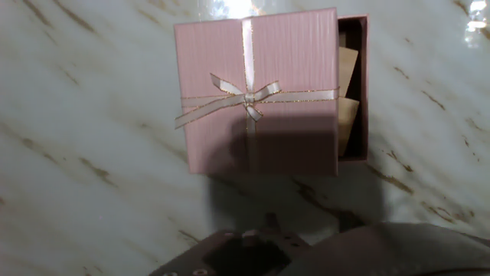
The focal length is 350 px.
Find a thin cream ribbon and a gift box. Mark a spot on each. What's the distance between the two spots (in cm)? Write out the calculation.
Thin cream ribbon: at (208, 104), depth ~ 33.4 cm
Gift box: at (259, 70), depth ~ 31.7 cm
Gap across the image ~ 5.7 cm
Depth gap = 33.4 - 31.7 = 1.7 cm
Total distance = sqrt(gap across the image**2 + depth gap**2) = sqrt(5.7**2 + 1.7**2) = 5.9 cm
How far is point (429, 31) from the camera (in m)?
0.395
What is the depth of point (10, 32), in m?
0.387
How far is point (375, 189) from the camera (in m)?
0.435
